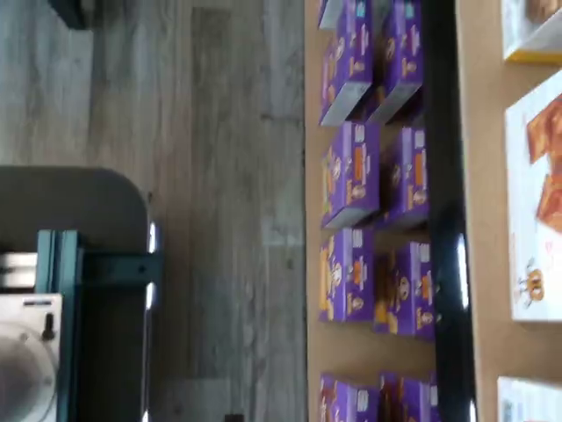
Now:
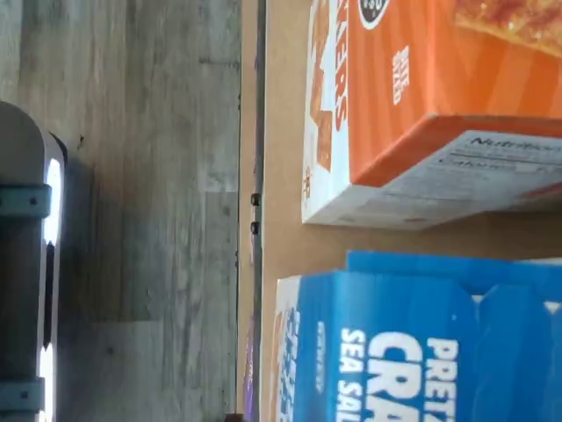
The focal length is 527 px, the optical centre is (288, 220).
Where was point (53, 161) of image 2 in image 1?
[151, 228]
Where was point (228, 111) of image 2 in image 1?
[290, 166]
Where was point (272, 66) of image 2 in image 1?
[473, 167]
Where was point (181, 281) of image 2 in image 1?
[247, 337]
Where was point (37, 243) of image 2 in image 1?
[143, 309]
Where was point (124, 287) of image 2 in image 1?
[191, 343]
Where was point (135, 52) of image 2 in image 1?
[200, 111]
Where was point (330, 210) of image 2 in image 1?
out of view
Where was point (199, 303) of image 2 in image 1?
[265, 359]
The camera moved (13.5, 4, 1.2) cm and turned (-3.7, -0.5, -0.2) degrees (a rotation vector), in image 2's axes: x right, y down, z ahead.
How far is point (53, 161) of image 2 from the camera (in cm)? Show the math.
Match in image 1: (151, 228)
Lens distortion: small
Corrected for the turn = (151, 228) rotated by (3.7, 0.5, 0.2) degrees = (156, 193)
Parallax in x = 156 − 53 = 103 px
Pixels from centre = 156 − 288 = -132 px
Depth = (focal length × move right − pixels from centre × move ahead) / parallax = (527 × 13.5 − (-132) × 1.2) / 103 = (7114.5 − (-158.4)) / 103 = 7272.9 / 103 = 70.6 cm
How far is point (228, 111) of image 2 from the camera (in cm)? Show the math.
Match in image 1: (290, 166)
Lens distortion: small
Corrected for the turn = (290, 166) rotated by (3.7, 0.5, 0.2) degrees = (295, 131)
Parallax in x = 295 − 228 = 67 px
Pixels from centre = 295 − 288 = 7 px
Depth = (focal length × move right − pixels from centre × move ahead) / parallax = (527 × 13.5 − 7 × 1.2) / 67 = (7114.5 − 8.4) / 67 = 7106.1 / 67 = 106.1 cm
